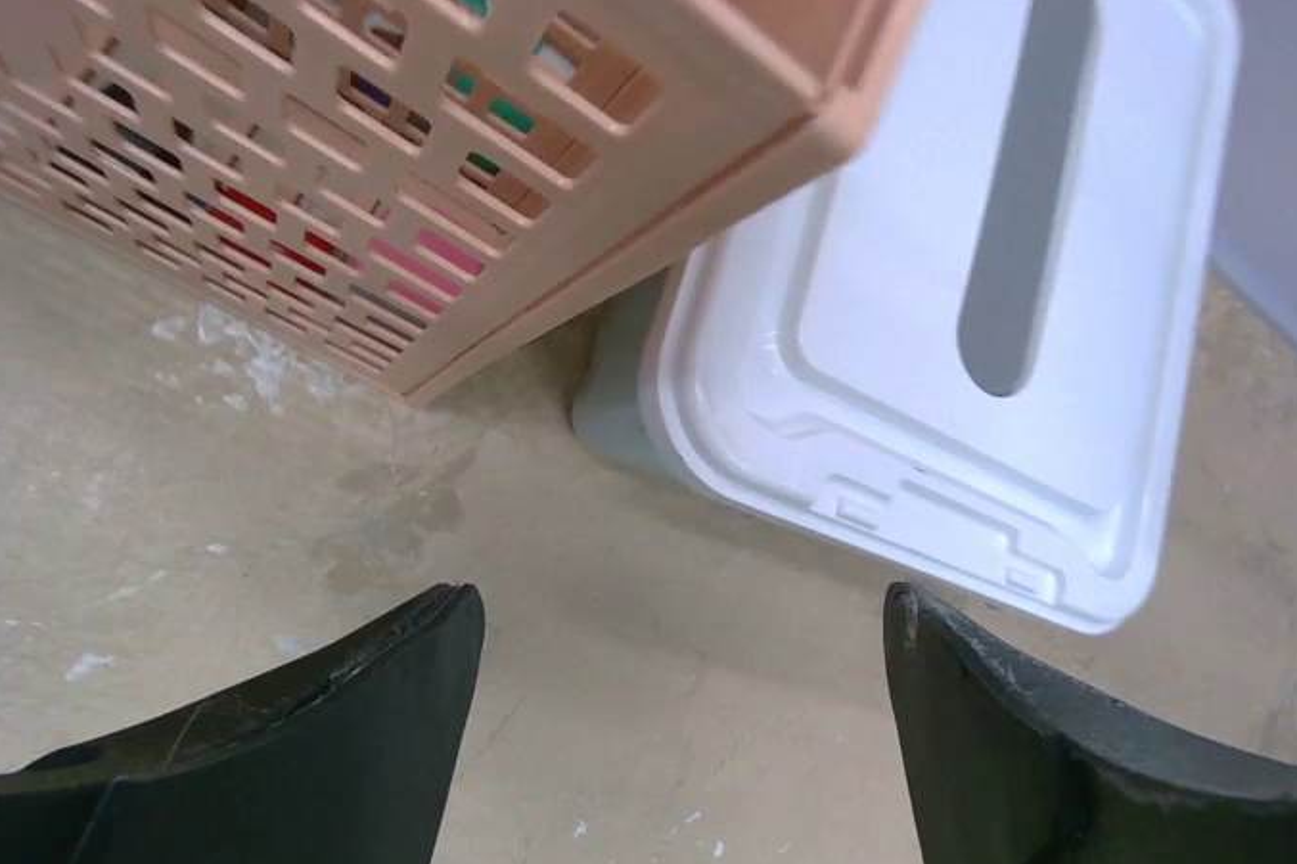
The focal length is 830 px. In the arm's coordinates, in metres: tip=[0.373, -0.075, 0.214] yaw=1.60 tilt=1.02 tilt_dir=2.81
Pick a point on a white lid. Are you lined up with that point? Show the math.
White lid: at (820, 410)
Spot straight below the gripper: (442, 564)
Gap right in the picture ≈ 0.071 m
Gap up in the picture ≈ 0.047 m
Picture right, in the arm's axes = (cos(yaw), sin(yaw)) = (cos(1.60), sin(1.60)) = (-0.029, 1.000)
Picture up, in the arm's axes = (-sin(yaw), cos(yaw)) = (-1.000, -0.029)
Move = gap right * picture right + gap up * picture up = 0.071 * (-0.029, 1.000) + 0.047 * (-1.000, -0.029) = (-0.049, 0.070) m
Target = tip + move = (0.373, -0.075) + (-0.049, 0.070) = (0.324, -0.005) m
Length of the move = sqrt((-0.049)^2 + 0.070^2) = 0.085 m
Lined up (within 0.02 m)? 0.085 >= 0.02, so no
